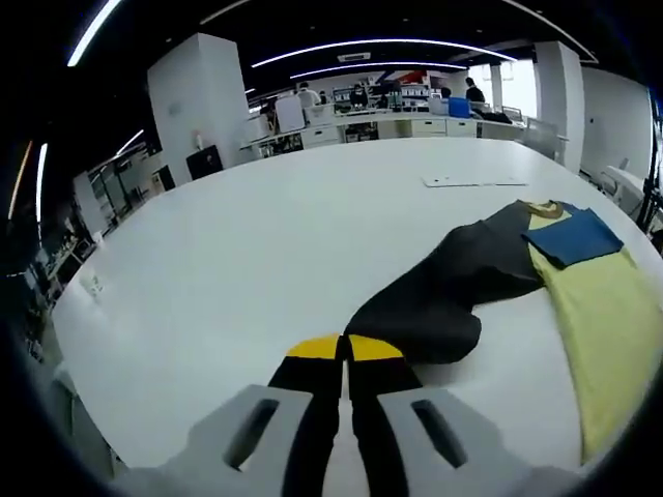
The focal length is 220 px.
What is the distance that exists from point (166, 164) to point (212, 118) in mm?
1040

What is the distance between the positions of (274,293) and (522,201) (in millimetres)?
474

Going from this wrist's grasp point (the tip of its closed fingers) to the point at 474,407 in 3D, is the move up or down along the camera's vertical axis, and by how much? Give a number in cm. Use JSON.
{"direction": "down", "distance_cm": 7.8}

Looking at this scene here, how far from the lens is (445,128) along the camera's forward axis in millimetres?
1935

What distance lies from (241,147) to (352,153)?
2.130 m

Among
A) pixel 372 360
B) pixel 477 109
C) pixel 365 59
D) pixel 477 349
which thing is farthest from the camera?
pixel 365 59

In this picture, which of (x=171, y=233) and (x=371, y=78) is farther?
(x=371, y=78)

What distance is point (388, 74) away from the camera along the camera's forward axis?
4.470 m

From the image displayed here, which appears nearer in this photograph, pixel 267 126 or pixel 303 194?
pixel 303 194

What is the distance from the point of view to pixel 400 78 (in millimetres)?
4480

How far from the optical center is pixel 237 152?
244.7cm

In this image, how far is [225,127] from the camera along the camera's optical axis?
2202 mm

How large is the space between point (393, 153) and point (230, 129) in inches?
102.45

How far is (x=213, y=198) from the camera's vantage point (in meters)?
0.652

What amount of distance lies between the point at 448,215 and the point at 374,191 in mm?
172

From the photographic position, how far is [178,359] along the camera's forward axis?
0.182m

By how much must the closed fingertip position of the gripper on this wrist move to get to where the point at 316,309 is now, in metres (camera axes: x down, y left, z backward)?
(0.020, 0.025, -0.106)

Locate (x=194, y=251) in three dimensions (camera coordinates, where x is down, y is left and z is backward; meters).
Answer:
(0.015, 0.318, -0.396)

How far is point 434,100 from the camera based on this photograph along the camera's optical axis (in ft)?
7.142

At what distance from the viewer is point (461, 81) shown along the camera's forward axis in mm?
3993

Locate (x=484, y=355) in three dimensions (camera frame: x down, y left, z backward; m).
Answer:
(0.100, -0.127, -0.146)

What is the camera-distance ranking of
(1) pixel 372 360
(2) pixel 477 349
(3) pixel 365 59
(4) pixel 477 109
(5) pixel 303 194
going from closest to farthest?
(1) pixel 372 360
(2) pixel 477 349
(5) pixel 303 194
(4) pixel 477 109
(3) pixel 365 59

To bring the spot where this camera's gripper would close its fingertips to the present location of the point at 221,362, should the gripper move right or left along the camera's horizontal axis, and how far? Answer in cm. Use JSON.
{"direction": "left", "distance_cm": 12.6}

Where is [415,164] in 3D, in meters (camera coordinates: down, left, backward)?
(-0.223, -0.207, -0.558)

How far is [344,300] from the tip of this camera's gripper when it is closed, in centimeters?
11.0

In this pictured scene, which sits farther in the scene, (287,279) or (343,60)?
(343,60)

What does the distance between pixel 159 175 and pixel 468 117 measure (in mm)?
4290
